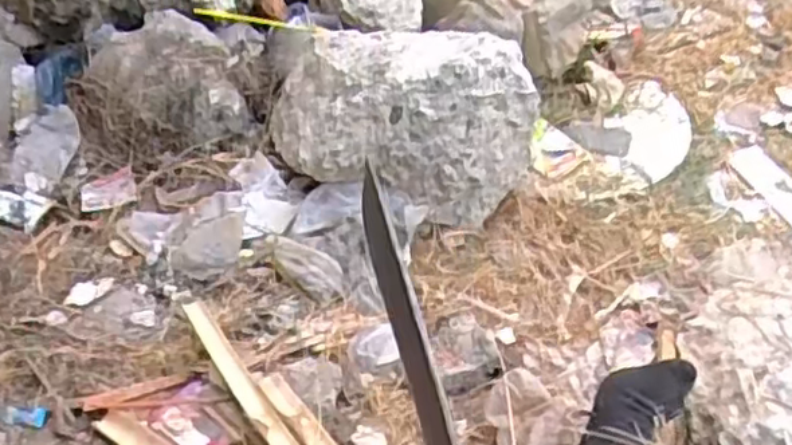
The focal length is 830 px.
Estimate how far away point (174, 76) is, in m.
1.145
